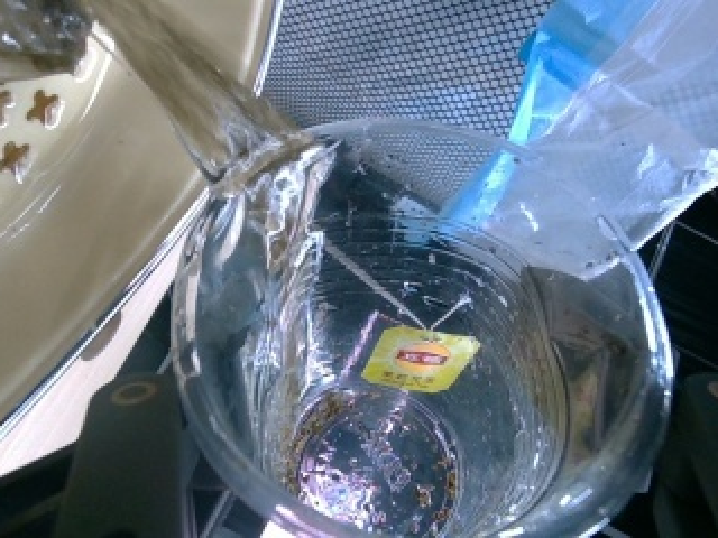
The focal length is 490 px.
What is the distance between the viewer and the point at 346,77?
0.24 m

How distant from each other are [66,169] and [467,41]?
17.3cm

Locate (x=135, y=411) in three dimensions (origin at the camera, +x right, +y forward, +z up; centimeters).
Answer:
(-3.1, 6.7, -2.0)

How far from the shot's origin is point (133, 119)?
10.8 centimetres

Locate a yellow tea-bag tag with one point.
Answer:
(420, 359)

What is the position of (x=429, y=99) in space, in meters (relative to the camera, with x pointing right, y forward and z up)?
(0.034, 0.233, 0.081)

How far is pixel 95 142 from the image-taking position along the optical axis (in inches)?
4.11

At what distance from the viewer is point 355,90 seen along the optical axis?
24.6 centimetres

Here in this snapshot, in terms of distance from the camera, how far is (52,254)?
0.10 meters

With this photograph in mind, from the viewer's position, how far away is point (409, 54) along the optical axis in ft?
0.73

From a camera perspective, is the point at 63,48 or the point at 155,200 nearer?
the point at 63,48

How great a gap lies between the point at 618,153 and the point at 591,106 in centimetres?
2.2

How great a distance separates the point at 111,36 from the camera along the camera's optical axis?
98 mm

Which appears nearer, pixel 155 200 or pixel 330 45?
pixel 155 200

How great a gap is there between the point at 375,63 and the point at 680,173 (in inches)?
5.45

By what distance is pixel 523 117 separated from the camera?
0.623 feet

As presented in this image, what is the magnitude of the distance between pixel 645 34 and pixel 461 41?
72 mm

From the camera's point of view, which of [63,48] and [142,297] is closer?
[63,48]
